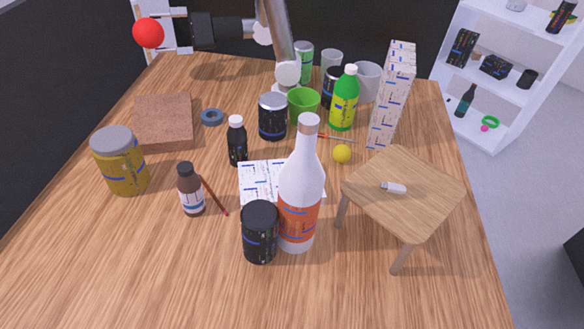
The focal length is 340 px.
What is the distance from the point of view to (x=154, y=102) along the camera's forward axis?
0.898m

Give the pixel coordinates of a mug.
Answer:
[367,81]

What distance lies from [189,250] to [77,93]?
583 millimetres

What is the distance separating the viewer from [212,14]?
120.0 cm

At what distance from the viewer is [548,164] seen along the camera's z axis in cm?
182.4

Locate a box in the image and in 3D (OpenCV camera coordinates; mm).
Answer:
(163, 123), at (-320, -103, 842)

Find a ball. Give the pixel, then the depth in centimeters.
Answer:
(341, 153), 80.0 centimeters

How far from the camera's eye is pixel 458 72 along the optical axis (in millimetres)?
1795

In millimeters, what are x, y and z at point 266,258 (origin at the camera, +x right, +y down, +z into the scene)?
(-47, 170, 614)

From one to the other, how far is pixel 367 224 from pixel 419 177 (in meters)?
0.148

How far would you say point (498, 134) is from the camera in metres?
1.951

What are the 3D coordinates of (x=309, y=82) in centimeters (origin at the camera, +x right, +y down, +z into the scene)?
(5.4, -25.8, 106.2)

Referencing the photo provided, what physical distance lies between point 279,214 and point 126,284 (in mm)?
297

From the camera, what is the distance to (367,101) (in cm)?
101.1

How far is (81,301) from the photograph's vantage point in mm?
567

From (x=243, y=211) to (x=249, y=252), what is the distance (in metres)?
0.089

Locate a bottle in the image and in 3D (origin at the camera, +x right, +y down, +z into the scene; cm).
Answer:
(190, 190), at (-19.1, 4.8, 63.5)

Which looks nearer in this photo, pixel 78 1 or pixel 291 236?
pixel 291 236

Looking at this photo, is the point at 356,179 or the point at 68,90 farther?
the point at 68,90

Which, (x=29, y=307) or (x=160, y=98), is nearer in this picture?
(x=29, y=307)

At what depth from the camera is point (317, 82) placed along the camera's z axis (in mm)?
1078
